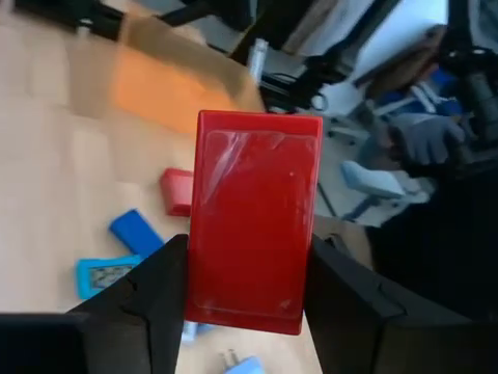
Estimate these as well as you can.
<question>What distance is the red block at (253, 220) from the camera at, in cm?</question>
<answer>~9.4 cm</answer>
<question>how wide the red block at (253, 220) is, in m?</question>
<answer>~0.035 m</answer>
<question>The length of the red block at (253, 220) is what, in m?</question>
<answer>~0.060 m</answer>
